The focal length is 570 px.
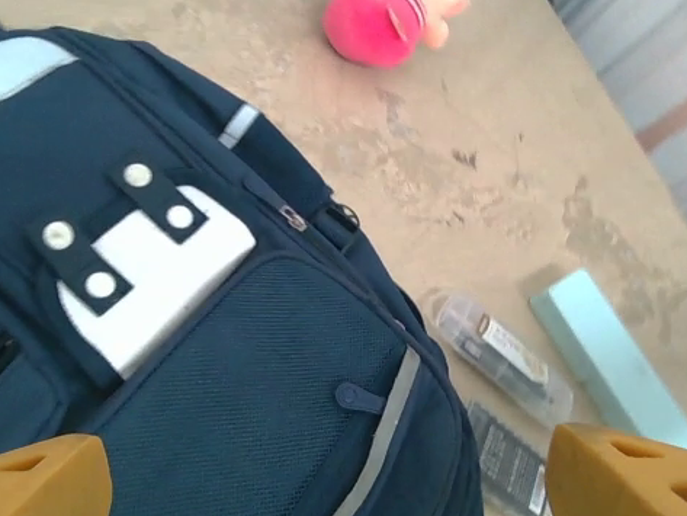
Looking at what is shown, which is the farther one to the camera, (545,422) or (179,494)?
(545,422)

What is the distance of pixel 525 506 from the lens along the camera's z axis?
16.20 inches

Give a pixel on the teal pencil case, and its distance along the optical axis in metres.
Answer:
(612, 367), 0.489 metres

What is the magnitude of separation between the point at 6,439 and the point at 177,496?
0.08 meters

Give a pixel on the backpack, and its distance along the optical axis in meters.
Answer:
(220, 381), 0.293 meters

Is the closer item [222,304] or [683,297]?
[222,304]

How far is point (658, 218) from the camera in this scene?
678mm

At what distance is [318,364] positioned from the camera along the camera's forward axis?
321 mm

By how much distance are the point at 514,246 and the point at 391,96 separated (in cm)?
18.5

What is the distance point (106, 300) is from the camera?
28.8 centimetres

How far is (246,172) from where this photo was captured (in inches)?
14.53

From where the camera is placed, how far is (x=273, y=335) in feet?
1.04

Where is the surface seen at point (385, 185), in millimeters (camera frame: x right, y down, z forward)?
(36, -63, 496)

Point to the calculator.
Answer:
(507,461)

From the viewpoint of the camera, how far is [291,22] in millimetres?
532

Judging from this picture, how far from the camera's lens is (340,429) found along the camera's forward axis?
0.31 metres

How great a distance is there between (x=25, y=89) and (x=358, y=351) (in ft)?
0.80

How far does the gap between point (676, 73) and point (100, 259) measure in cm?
77.1

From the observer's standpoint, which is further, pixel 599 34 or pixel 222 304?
pixel 599 34

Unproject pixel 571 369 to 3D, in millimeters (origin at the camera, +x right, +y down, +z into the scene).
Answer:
(196, 96, 500)
